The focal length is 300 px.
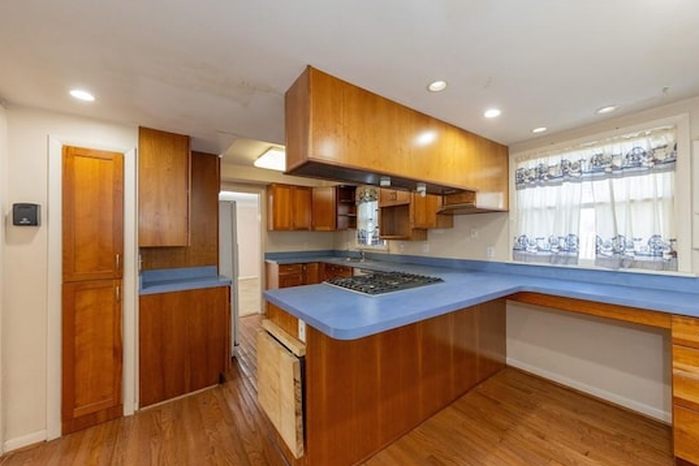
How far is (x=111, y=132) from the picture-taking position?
7.80 ft

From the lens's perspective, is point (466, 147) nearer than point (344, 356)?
No

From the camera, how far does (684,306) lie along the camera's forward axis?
157 cm

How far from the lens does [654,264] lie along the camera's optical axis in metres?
2.03

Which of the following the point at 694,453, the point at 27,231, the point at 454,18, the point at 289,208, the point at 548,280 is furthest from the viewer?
the point at 289,208

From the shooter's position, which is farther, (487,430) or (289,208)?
(289,208)

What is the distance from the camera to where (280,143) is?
9.46 ft

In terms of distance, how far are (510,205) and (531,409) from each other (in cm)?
180

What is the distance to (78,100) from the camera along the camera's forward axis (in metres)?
2.02

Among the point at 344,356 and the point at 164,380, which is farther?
the point at 164,380

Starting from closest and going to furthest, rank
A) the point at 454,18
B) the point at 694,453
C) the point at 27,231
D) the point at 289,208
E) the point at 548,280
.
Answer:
the point at 454,18 → the point at 694,453 → the point at 27,231 → the point at 548,280 → the point at 289,208

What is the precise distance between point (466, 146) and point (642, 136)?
1.22 m

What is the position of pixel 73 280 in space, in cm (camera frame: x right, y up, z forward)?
(-195, -34, 220)

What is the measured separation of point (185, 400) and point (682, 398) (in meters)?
3.42

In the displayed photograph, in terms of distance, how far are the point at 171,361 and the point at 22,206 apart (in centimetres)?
149

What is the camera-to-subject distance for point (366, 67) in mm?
1571

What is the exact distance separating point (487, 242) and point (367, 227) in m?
2.18

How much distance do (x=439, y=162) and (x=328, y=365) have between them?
5.34 feet

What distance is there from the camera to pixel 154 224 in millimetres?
2541

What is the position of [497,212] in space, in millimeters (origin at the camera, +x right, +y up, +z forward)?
(1541, 206, 2997)

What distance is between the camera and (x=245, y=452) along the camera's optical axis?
1.90 m

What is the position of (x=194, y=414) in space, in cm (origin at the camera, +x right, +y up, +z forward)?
(-119, -141, 234)

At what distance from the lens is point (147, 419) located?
7.54 feet
